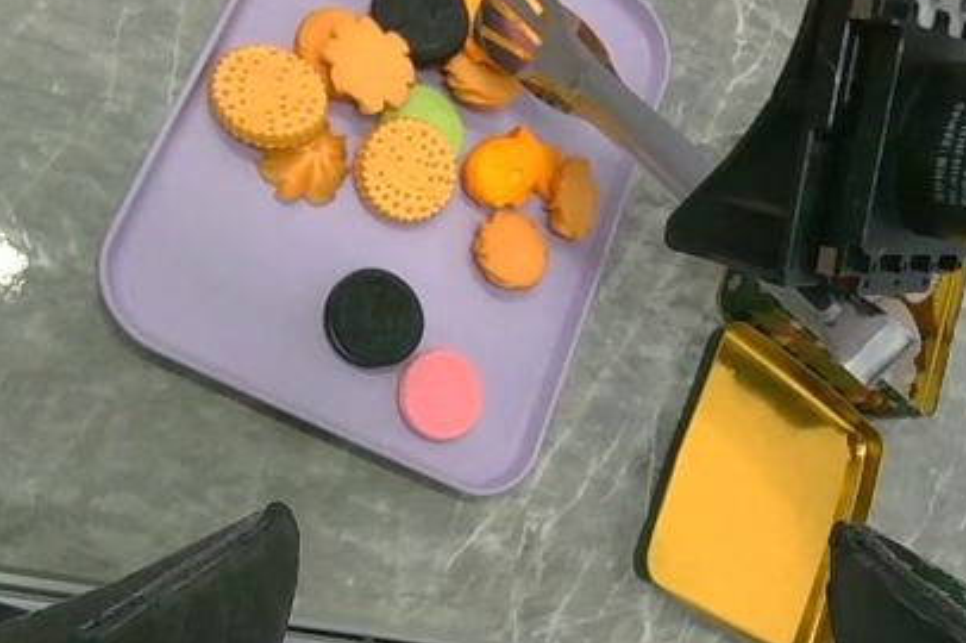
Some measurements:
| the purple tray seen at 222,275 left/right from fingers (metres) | 0.16 left |
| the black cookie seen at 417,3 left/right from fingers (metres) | 0.08 left |
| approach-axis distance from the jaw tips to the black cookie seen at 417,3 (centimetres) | 35 |
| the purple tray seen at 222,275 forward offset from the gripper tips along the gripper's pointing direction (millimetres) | 222 |
